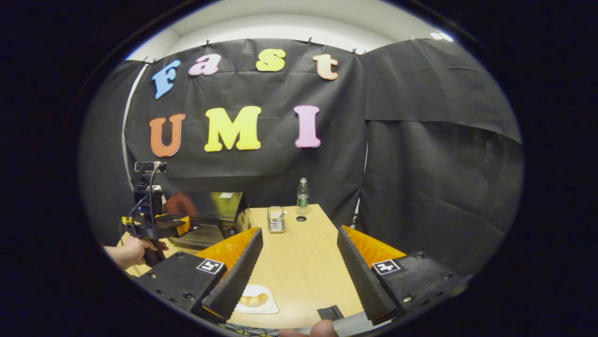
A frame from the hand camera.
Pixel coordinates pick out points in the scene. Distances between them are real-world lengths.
- Next, the distance between the spot at pixel (x=286, y=113) and the spot at pixel (x=306, y=110). Use a full sentence.
- The 3D distance between the spot at pixel (x=286, y=113) and the spot at pixel (x=306, y=110) comes to 12.7 centimeters.
- Next, the distance between the spot at pixel (x=216, y=78) and the spot at pixel (x=200, y=131). Use a full sentence.
- The 3D distance between the spot at pixel (x=216, y=78) and the spot at pixel (x=200, y=131) comes to 42.9 centimeters.
- Next, the distance between the spot at pixel (x=364, y=211) and the spot at pixel (x=408, y=245). Use a full sentence.
- The 3D distance between the spot at pixel (x=364, y=211) and the spot at pixel (x=408, y=245) comes to 48.3 centimeters.
- What's the depth of the spot at pixel (x=235, y=216) in this frame? Use a full sentence.
- From the viewpoint of this photo, the spot at pixel (x=235, y=216) is 42.9 centimeters away.
- I'd like the distance from the camera to the spot at pixel (x=306, y=110). Tell me briefly.
- The depth of the spot at pixel (x=306, y=110) is 88.7 centimeters.
- Compute the depth of the spot at pixel (x=216, y=78) in camera coordinates. Use a full sentence.
- From where the picture was taken, the spot at pixel (x=216, y=78) is about 68.5 centimeters away.
- how much further is the spot at pixel (x=364, y=211) than the spot at pixel (x=200, y=131) from the cam
Use a full sentence.
- The spot at pixel (x=364, y=211) is more remote from the camera than the spot at pixel (x=200, y=131) by 28.6 centimeters.
- How far off is the spot at pixel (x=286, y=113) from whoever took this picture? Use a full sentence.
- The distance between the lens and the spot at pixel (x=286, y=113) is 88.0 centimeters.
